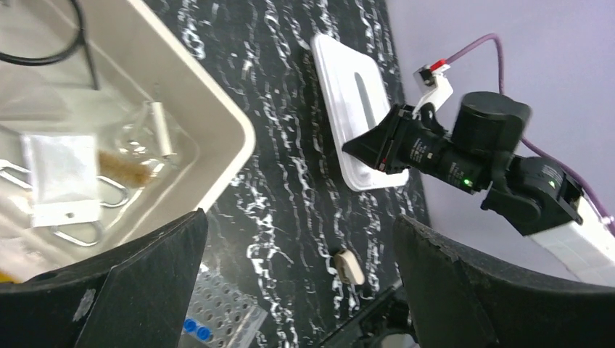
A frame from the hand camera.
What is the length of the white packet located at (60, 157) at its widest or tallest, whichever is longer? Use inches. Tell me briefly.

4in, roughly.

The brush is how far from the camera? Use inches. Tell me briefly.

The depth is 15in.

